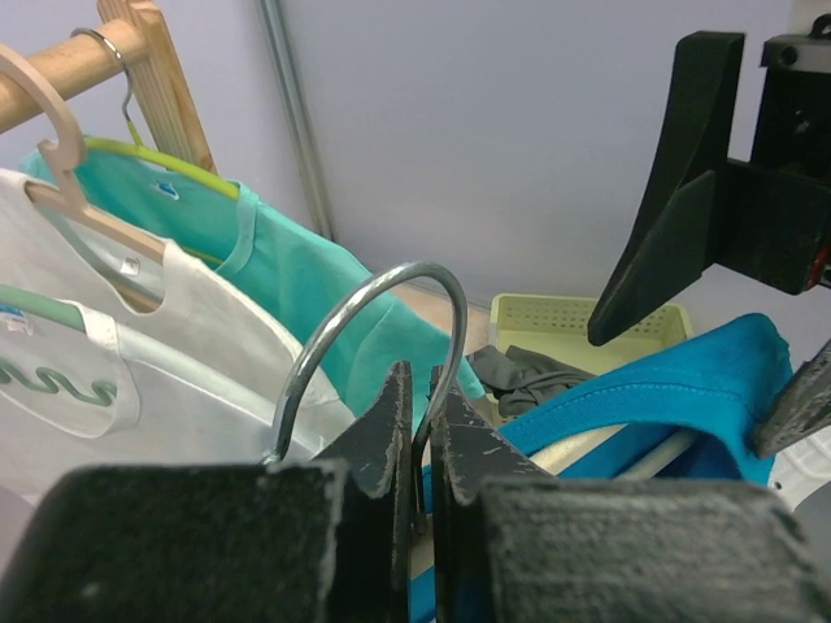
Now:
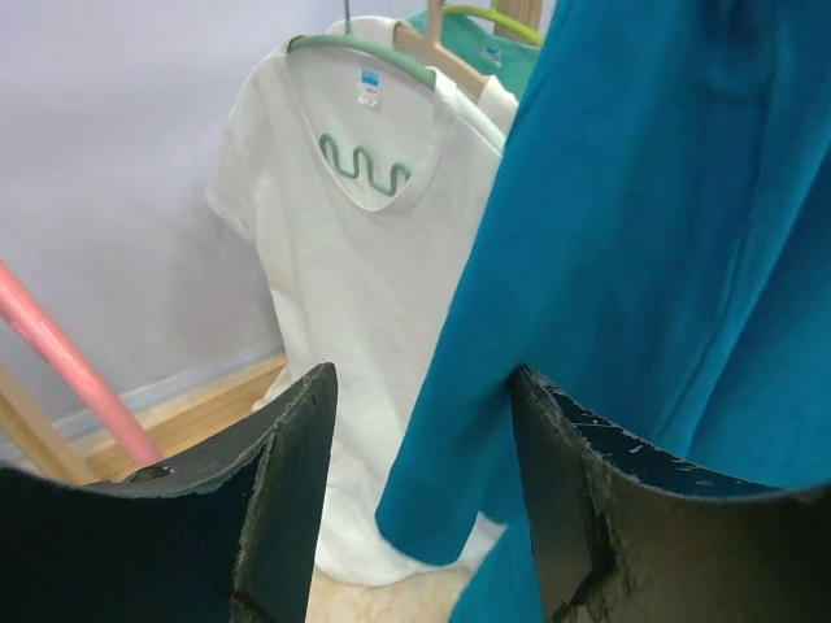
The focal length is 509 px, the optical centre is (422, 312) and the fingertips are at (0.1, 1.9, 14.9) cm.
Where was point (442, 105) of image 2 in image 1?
[108, 351]
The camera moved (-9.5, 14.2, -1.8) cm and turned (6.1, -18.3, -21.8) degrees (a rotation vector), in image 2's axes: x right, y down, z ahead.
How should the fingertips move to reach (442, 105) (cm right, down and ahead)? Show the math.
In image 1: (108, 351)
Lens distortion: small
Corrected for the turn = (108, 351) rotated by (-6.1, 18.3, 21.8) degrees = (295, 320)
Parallax in y = 320 - 105 = 215 px
Pixels from centre = 320 - 312 = 8 px
Depth = (focal length × move down - pixels from centre × move ahead) / parallax = (509 × 14.2 - 8 × (-1.8)) / 215 = (7227.8 - (-14.4)) / 215 = 7242.2 / 215 = 33.7 cm
Right of the camera = (x - centre x) × depth / focal length = (442 - 422) × 33.7 / 509 = 1.3 cm
Down from the camera = (y - centre y) × depth / focal length = (105 - 312) × 33.7 / 509 = -13.7 cm
From the fingertips = (right, down, depth) - fingertips = (1.3, -13.7, 33.7) - (0.1, 1.9, 14.9) = (1.2, -15.6, 18.8) cm
Is that point where the fingertips would close? no
